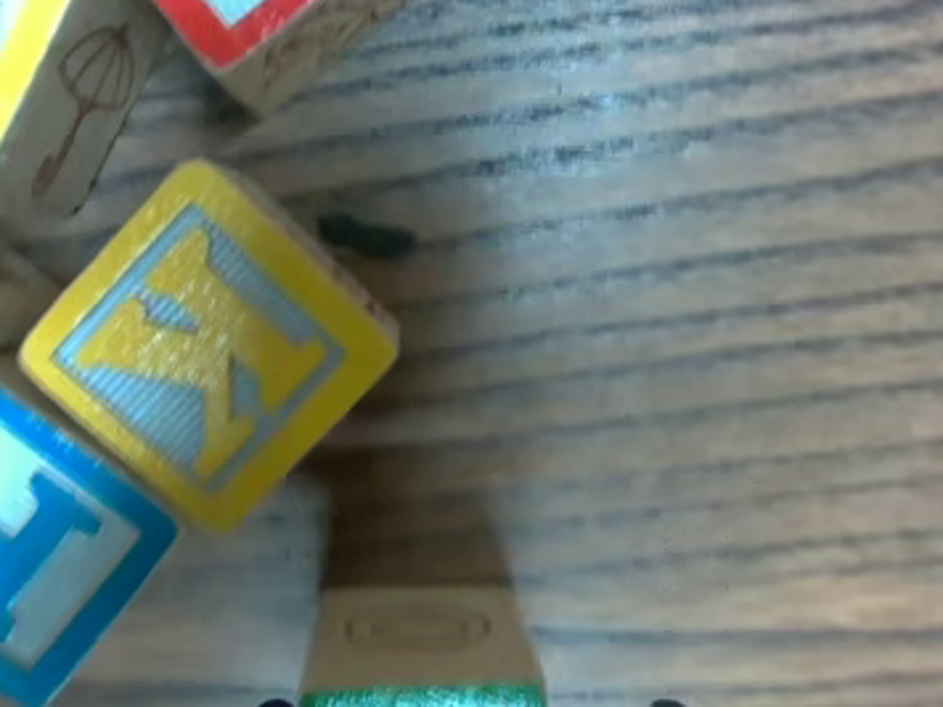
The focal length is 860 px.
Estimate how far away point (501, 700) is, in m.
0.096
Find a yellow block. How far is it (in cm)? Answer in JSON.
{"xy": [210, 345], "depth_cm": 9.4}
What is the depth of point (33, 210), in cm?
10.4
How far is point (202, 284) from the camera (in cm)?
9.2
